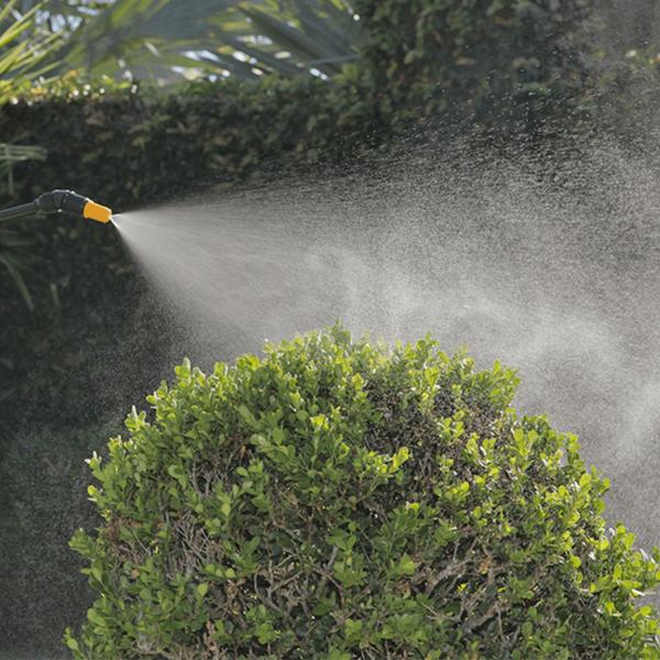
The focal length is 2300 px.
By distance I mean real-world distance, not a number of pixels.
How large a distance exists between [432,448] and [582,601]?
1.66 feet

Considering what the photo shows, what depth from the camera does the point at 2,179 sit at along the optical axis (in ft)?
39.5

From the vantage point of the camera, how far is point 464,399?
229 inches

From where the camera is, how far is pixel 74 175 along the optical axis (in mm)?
11930

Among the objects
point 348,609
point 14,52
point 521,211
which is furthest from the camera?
point 14,52

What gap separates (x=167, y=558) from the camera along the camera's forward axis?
534 cm

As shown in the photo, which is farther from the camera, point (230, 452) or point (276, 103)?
point (276, 103)

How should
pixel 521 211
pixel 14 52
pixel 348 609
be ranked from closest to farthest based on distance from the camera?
1. pixel 348 609
2. pixel 521 211
3. pixel 14 52

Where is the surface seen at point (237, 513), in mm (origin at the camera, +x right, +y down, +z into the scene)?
(-211, 416, 5223)

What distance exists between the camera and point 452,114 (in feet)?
34.2

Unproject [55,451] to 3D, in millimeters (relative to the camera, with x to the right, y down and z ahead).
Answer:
(-1355, 600, 11344)

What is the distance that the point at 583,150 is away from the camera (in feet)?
32.9

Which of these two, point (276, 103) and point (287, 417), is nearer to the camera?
point (287, 417)

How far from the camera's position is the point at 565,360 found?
10141mm

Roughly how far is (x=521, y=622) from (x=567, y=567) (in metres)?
0.17

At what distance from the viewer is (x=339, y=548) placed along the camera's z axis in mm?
5191

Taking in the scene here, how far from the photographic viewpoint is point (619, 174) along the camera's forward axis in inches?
395

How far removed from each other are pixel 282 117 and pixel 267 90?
0.95 ft

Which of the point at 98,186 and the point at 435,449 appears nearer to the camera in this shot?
the point at 435,449

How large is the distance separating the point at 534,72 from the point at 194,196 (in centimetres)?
220

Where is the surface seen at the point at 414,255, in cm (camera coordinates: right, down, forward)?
(39, -34, 1063)

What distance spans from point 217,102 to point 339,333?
5677 millimetres

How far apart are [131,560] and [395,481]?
70 centimetres
